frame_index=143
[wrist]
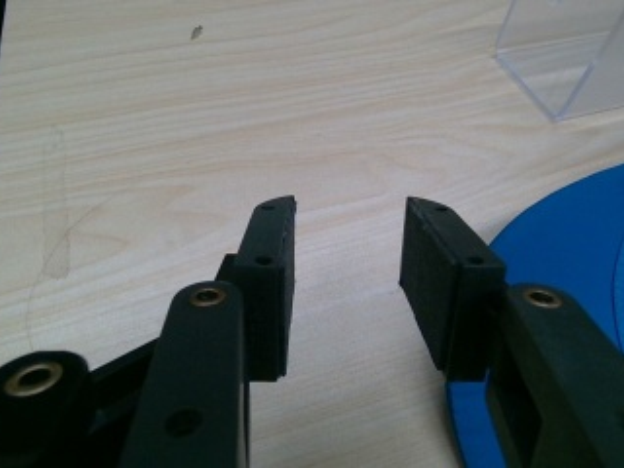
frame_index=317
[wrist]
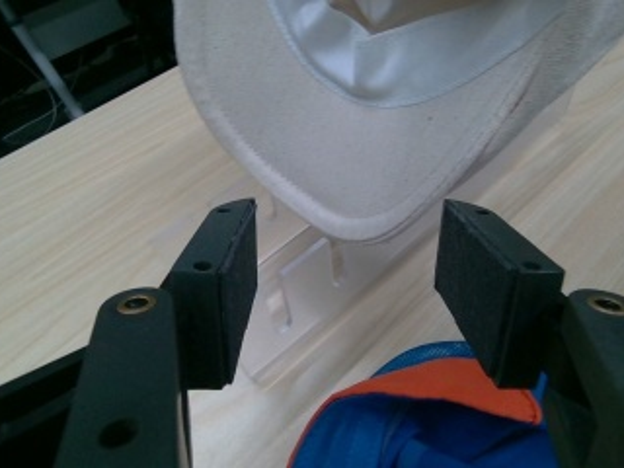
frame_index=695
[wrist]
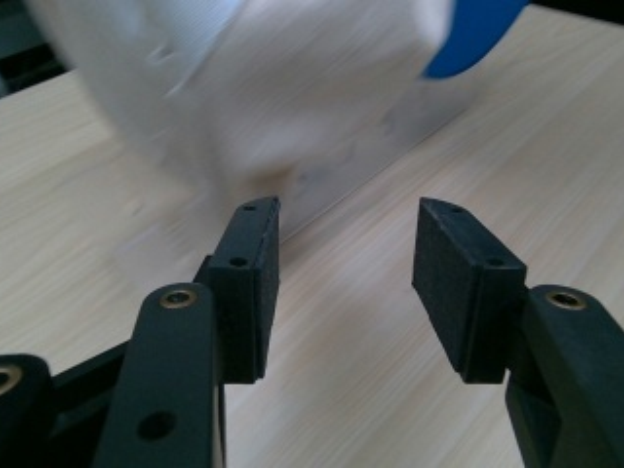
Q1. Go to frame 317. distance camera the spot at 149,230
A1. 316 millimetres.

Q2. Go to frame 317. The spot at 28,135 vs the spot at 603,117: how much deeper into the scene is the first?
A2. 1253 millimetres.

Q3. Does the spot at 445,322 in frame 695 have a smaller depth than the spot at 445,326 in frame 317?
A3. Yes.

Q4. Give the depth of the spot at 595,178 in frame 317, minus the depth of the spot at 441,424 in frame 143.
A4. 141 millimetres.

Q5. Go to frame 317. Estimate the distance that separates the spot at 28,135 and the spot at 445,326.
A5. 1789 millimetres.

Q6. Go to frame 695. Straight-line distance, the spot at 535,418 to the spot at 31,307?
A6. 272 millimetres.

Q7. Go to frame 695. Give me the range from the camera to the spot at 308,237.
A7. 270 millimetres.

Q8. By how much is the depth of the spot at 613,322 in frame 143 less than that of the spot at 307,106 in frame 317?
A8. 58 millimetres.

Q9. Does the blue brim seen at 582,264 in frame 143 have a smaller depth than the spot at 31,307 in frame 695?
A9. Yes.

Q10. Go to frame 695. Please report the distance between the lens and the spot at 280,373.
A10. 212 millimetres.

